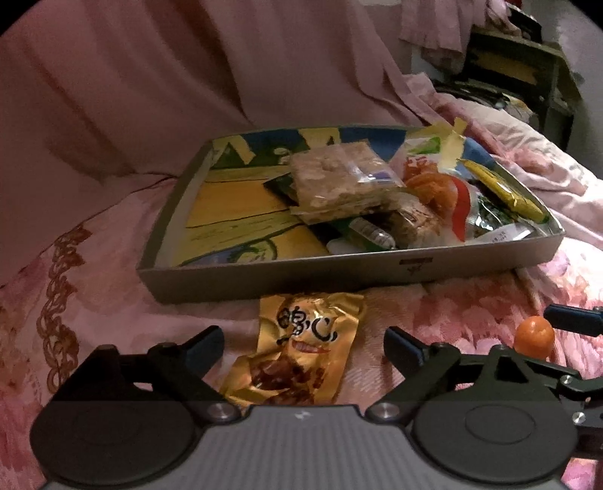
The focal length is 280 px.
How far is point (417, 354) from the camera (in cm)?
10.1
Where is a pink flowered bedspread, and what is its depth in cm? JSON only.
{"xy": [80, 296], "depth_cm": 16.6}
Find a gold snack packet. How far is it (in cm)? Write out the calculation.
Location: (306, 332)
Opposite edges: (258, 337), (345, 365)
Size in pixels = √((345 - 258)² + (365 - 337)²) = 91 px
True size ≈ 4.9 cm
Depth = focal length · true size / size in pixels = 280 · 4.9 / 91 = 15.1 cm
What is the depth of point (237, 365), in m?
0.142
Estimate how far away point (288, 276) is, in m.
0.167
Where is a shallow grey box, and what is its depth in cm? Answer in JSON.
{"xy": [358, 271], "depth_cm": 16.7}
